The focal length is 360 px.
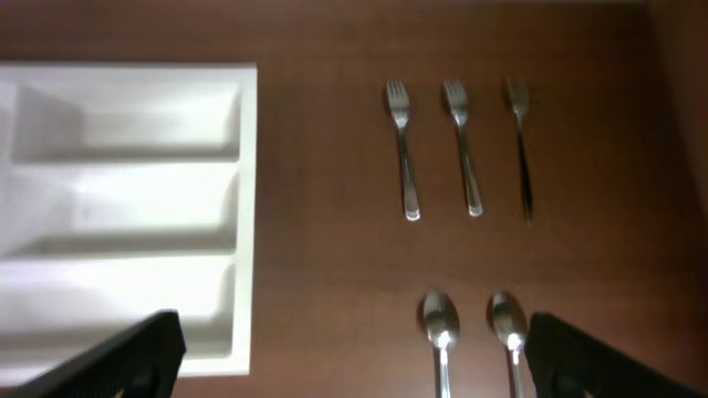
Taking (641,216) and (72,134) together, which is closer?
(72,134)

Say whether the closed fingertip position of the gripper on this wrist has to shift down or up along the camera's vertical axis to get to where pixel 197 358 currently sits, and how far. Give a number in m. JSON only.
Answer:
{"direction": "down", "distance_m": 0.123}

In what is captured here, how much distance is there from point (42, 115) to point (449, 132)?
0.50 meters

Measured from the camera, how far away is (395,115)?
47.7cm

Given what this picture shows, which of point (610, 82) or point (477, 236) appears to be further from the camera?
point (610, 82)

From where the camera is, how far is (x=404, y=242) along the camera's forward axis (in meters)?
0.44

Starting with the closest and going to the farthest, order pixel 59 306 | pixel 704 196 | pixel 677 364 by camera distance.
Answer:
pixel 59 306, pixel 677 364, pixel 704 196

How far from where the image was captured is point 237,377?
0.39 m

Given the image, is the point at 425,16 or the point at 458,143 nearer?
the point at 458,143

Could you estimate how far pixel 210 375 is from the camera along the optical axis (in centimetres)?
38.8

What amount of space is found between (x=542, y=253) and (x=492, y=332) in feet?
0.39

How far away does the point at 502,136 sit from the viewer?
48.6 centimetres

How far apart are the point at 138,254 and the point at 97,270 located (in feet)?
0.19

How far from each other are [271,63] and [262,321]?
0.33 m

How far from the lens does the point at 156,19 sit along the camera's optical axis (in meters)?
0.49

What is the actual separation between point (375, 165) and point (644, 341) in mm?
392

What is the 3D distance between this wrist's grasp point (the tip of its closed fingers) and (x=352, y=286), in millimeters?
335

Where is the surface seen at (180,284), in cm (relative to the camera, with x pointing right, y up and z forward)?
(-19.4, -10.0, 40.8)

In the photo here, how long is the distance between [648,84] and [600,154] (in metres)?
0.15

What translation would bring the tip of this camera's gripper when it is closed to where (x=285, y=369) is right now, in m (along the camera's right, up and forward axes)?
(-0.071, -0.156, 0.301)

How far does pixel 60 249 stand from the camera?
1.334ft

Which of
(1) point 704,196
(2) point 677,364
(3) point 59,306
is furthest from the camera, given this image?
(1) point 704,196

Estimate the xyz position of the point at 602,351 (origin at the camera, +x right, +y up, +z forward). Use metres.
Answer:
(0.049, -0.030, 0.070)

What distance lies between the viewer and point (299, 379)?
394 mm

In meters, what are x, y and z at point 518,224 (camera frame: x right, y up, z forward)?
(0.214, -0.035, 0.457)

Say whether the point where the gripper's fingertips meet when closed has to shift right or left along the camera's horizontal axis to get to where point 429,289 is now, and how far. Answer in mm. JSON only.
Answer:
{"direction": "right", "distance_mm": 95}

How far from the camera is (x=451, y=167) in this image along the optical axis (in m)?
0.47
